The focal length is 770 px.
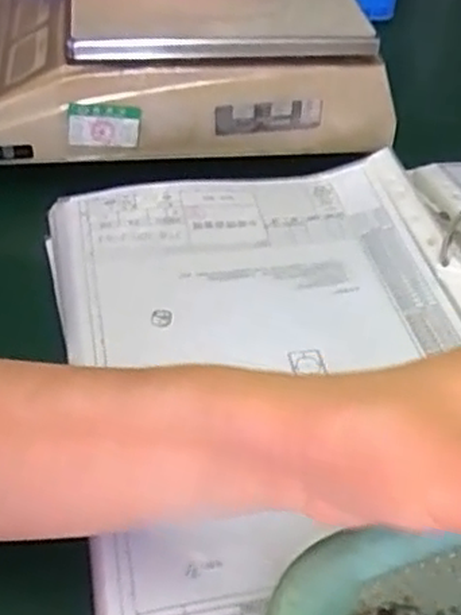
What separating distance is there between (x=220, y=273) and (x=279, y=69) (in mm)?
147

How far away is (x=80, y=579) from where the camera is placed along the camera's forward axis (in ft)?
1.197

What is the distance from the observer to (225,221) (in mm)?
489

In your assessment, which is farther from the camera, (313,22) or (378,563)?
(313,22)

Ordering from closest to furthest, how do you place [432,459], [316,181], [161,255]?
[432,459] < [161,255] < [316,181]

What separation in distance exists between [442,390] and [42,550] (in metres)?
0.226

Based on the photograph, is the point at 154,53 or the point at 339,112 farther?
the point at 339,112

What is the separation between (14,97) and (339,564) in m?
0.354

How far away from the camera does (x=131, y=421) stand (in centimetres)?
26.5

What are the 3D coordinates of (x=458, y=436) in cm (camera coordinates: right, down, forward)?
(6.2, 3.5, 21.2)

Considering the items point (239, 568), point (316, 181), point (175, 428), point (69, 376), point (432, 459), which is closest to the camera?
point (432, 459)

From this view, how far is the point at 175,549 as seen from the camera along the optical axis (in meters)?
0.335

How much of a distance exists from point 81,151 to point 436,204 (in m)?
0.245

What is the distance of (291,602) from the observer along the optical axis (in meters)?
0.266

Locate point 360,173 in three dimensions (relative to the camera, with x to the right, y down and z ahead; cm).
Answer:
(9.0, -9.3, 52.3)

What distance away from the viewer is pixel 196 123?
1.697ft

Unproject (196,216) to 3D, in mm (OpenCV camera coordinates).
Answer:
(-22, -58, 487)

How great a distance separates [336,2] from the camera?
0.530 meters

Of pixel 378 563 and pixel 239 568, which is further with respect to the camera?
pixel 239 568

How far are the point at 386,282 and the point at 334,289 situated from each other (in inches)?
1.29

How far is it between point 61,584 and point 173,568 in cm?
6.5

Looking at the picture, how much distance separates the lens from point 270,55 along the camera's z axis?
1.608 ft

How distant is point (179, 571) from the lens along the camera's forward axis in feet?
1.077
